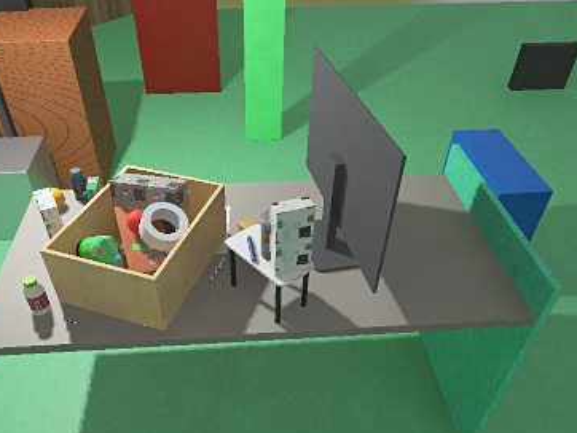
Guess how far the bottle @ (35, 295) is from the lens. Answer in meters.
1.17 metres
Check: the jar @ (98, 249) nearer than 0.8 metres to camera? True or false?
False
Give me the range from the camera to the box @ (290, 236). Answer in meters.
1.09 metres
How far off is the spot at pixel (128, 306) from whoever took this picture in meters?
1.17 metres
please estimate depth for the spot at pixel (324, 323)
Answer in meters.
1.22 metres
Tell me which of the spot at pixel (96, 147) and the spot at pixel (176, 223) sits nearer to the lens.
The spot at pixel (176, 223)
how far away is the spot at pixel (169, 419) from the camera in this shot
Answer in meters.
1.67 metres
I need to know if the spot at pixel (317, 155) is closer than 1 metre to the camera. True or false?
False
